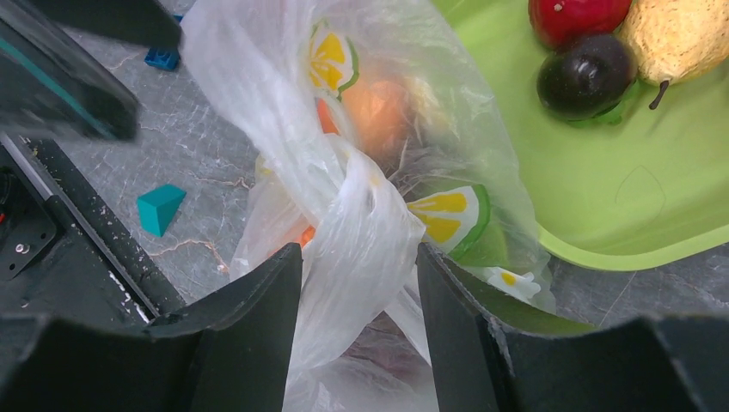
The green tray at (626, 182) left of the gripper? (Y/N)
N
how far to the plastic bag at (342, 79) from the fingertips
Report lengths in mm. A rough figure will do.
roughly 94 millimetres
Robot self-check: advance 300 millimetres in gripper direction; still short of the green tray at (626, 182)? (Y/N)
N
